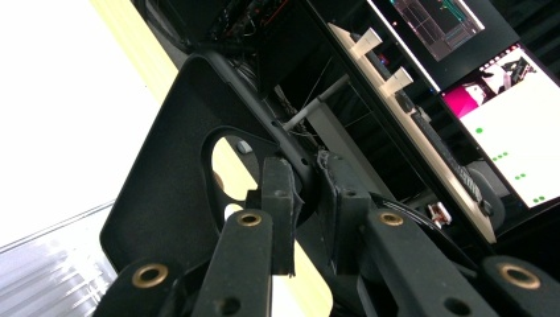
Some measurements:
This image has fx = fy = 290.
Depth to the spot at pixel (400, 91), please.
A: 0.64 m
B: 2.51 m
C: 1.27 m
C: 1.27 m
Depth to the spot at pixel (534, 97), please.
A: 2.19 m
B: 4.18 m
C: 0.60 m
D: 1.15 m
D: 1.15 m
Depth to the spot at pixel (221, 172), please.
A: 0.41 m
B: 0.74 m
A: 0.41 m
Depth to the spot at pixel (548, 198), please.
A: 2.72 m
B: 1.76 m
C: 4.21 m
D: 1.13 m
D: 1.13 m
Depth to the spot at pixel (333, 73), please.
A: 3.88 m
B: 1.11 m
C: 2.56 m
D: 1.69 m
D: 1.69 m
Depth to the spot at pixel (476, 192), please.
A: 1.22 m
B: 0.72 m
A: 1.22 m
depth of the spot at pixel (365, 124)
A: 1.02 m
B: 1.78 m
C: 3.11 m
B: 1.78 m
